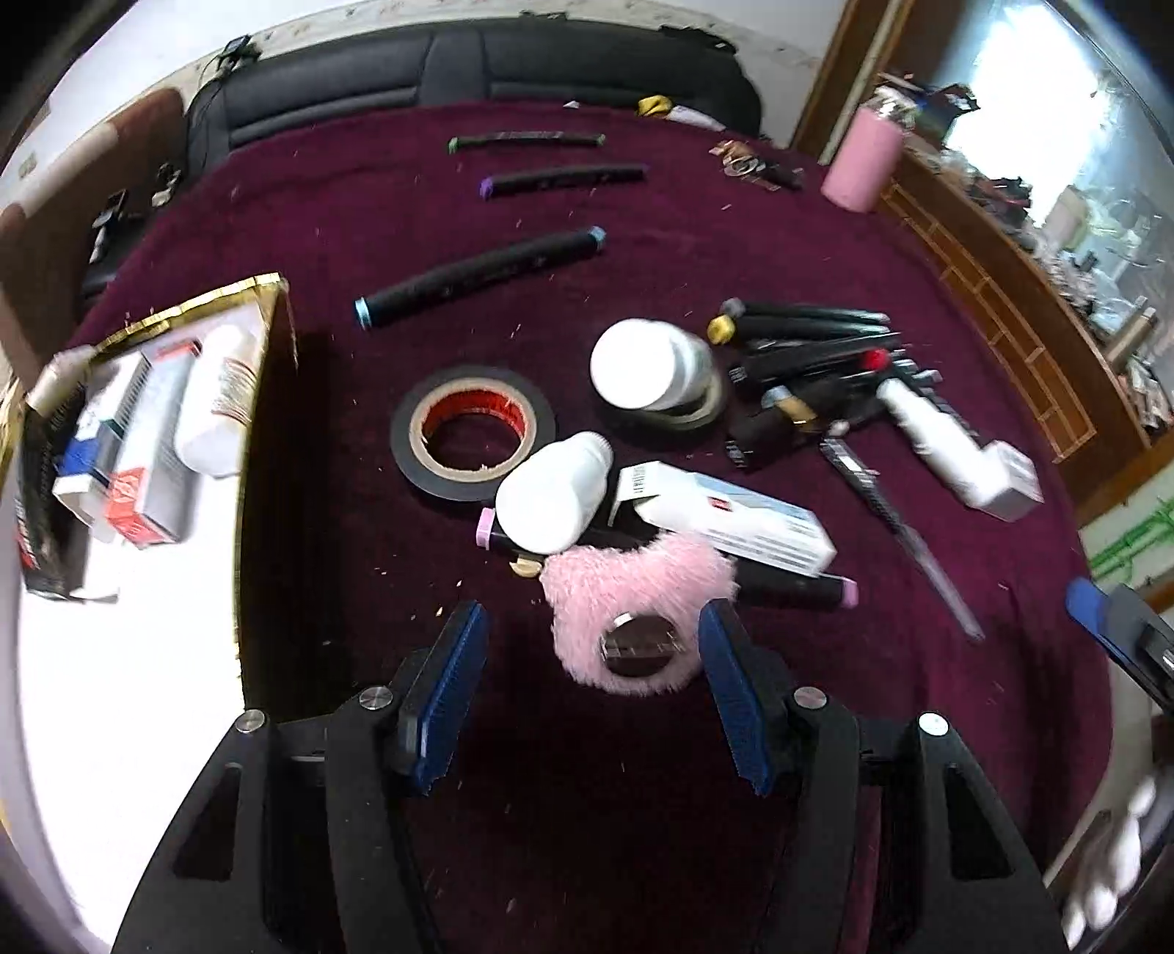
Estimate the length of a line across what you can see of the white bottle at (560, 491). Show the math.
True size ≈ 2.5 cm
Endpoints: (529, 460), (591, 522)
Apparent size = √((591 - 529)² + (522 - 460)²) = 88 px
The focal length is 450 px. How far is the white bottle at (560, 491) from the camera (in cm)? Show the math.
Depth = focal length × true size / apparent size = 450 × 2.5 / 88 = 12.8 cm
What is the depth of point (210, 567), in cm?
12.5
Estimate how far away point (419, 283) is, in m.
0.19
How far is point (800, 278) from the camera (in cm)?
28.0
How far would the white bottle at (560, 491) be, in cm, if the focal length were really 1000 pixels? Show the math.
Depth = focal length × true size / apparent size = 1000 × 2.5 / 88 = 28.4 cm
